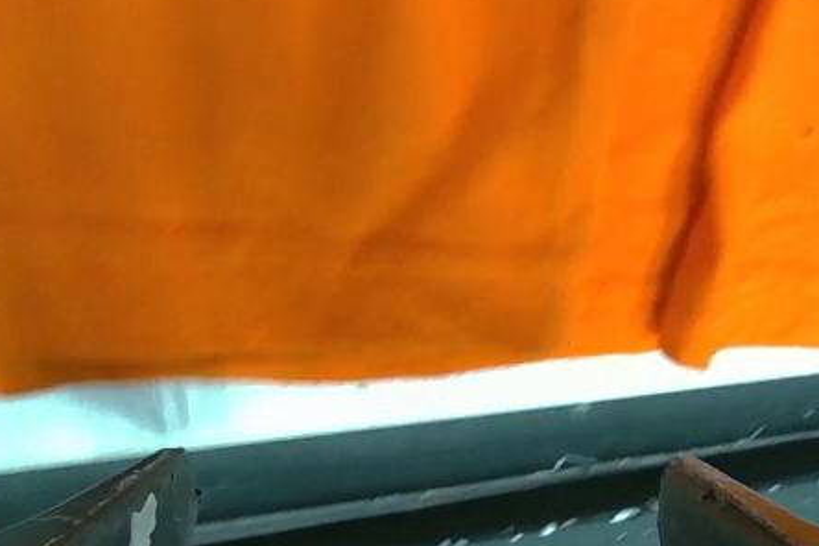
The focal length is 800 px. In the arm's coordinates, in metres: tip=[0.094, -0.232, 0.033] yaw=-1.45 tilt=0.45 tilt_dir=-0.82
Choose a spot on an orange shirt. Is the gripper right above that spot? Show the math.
Orange shirt: at (338, 154)
Going straight down, the gripper lands at: (376, 399)
Offset right in the picture ≈ -0.006 m
Offset up in the picture ≈ 0.055 m
Picture right, in the arm's axes = (cos(yaw), sin(yaw)) = (cos(-1.45), sin(-1.45)) = (0.121, -0.993)
Picture up, in the arm's axes = (-sin(yaw), cos(yaw)) = (0.993, 0.121)
Move = offset right × picture right + offset up × picture up = -0.006 × (0.121, -0.993) + 0.055 × (0.993, 0.121) = (0.054, 0.013) m
Target = tip + move = (0.094, -0.232) + (0.054, 0.013) = (0.148, -0.219) m
Length of the move = √(0.054² + 0.013²) = 0.056 m
Lined up (within 0.02 m)? 0.056 ≥ 0.02, so no
